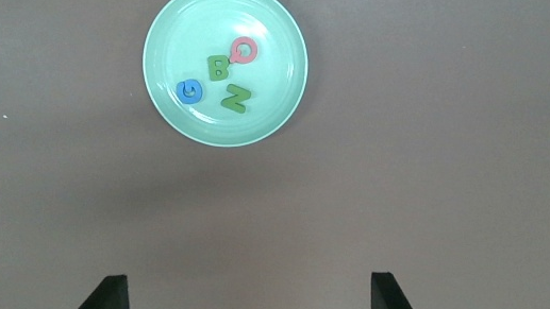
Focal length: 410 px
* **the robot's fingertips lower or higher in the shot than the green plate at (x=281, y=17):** lower
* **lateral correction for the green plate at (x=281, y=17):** right
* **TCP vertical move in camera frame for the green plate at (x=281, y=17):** up
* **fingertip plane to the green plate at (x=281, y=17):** 0.344 m
